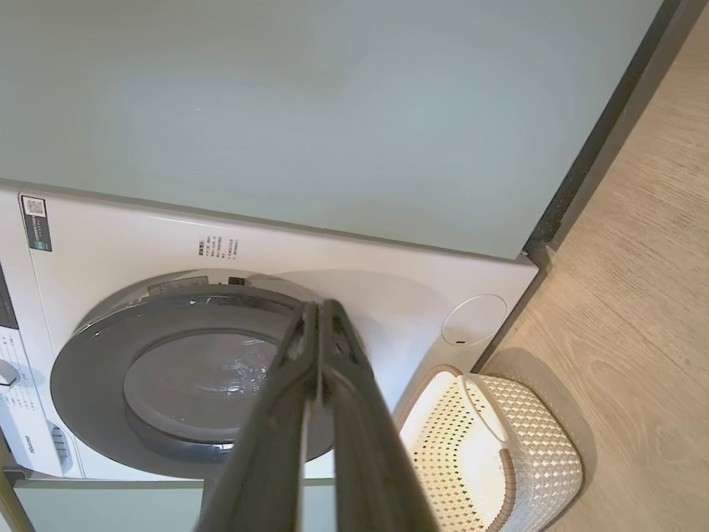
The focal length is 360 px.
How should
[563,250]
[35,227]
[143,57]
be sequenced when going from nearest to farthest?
[143,57]
[35,227]
[563,250]

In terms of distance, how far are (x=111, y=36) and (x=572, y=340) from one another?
0.643 m

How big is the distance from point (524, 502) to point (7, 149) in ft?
2.145

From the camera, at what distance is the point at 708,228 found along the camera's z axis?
0.398m

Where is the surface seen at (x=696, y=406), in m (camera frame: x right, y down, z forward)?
(0.350, 0.143, 0.382)

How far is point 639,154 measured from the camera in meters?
0.482

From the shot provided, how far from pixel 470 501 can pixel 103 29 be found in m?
0.825

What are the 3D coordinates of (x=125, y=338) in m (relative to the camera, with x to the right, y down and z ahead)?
(-0.293, 0.093, 0.431)

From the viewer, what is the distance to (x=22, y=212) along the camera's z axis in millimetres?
337

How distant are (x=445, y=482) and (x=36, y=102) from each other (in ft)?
2.602

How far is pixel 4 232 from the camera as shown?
1.121 feet

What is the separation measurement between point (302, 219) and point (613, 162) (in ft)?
1.419

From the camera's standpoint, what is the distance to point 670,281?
424mm

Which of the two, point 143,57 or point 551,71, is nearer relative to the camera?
point 143,57

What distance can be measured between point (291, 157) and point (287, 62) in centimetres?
8.9

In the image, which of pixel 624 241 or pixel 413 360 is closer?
pixel 624 241

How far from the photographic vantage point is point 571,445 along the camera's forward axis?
490 mm

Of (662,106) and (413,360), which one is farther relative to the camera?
(413,360)

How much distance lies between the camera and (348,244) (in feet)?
1.483

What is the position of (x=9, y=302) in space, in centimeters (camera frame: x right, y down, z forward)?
(-41.6, 4.4, 38.6)

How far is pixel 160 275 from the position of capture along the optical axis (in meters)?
0.415

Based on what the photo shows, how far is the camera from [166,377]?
0.532m

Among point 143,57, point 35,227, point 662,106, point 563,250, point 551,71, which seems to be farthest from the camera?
point 563,250
